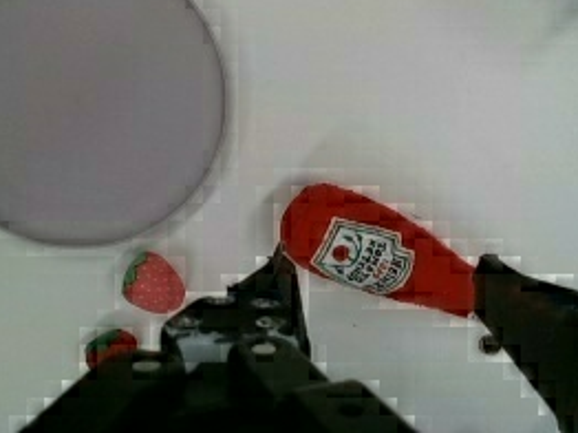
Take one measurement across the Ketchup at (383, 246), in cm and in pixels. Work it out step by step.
Actual size ≈ 6.5 cm
Opposite edges: (367, 291), (396, 213)
Size in pixels = sqrt((396 - 367)^2 + (291 - 213)^2) = 83 px
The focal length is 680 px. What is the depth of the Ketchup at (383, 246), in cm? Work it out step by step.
Depth = focal length * actual size / size in pixels = 680 * 6.5 / 83 = 53.3 cm
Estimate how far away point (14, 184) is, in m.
0.53
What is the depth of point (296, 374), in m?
0.10
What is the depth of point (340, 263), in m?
0.52
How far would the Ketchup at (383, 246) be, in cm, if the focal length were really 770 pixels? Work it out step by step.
Depth = focal length * actual size / size in pixels = 770 * 6.5 / 83 = 60.3 cm
